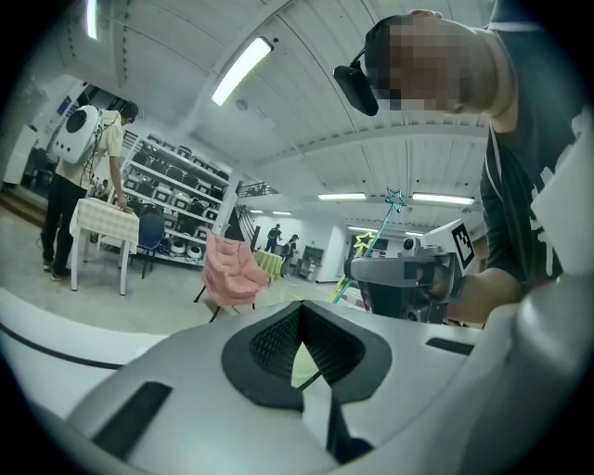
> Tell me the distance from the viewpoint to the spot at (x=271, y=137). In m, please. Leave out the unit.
2.40
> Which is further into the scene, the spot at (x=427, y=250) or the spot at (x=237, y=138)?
spot at (x=237, y=138)
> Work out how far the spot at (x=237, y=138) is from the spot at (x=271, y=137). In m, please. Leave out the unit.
0.83
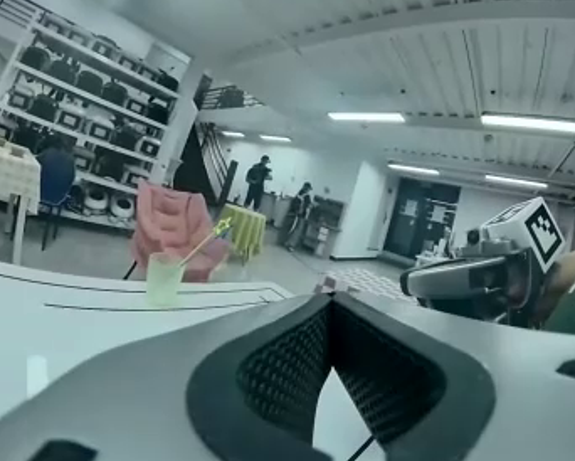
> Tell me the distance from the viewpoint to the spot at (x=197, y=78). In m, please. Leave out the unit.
3.29
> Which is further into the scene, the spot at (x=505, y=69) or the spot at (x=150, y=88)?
spot at (x=150, y=88)
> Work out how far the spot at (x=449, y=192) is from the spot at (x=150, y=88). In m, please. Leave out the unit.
5.59
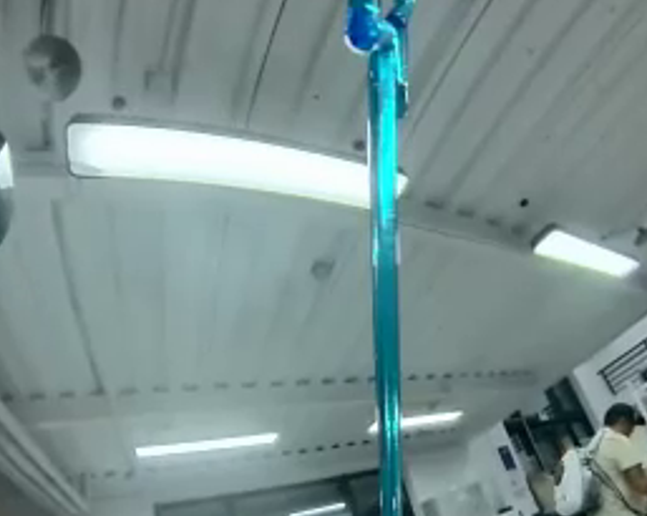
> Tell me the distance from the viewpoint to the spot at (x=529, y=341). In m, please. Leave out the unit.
3.66
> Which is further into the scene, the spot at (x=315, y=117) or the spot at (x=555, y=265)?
spot at (x=555, y=265)
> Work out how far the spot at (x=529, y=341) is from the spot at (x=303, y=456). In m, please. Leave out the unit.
3.36
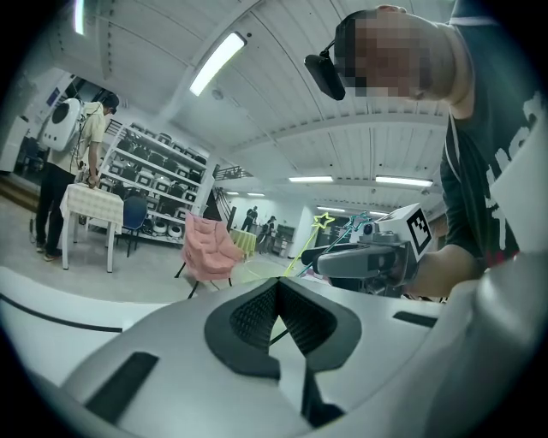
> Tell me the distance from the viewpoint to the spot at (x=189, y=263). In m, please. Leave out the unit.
1.24
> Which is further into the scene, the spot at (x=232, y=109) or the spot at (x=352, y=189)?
spot at (x=352, y=189)
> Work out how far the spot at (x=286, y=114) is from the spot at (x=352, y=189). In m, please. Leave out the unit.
3.17
